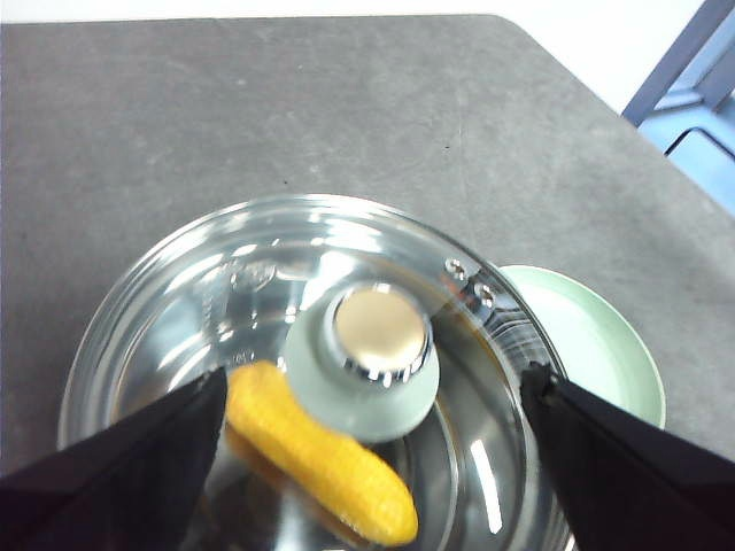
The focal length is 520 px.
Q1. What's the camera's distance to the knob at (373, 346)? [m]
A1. I'd say 0.205 metres.

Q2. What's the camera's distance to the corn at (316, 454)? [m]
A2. I'd say 0.280 metres.

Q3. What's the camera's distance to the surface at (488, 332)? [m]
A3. I'd say 0.314 metres.

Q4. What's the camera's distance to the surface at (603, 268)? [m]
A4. I'd say 0.599 metres.

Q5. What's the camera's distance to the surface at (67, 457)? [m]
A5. I'd say 0.086 metres.

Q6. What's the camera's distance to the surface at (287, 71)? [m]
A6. I'd say 0.654 metres.

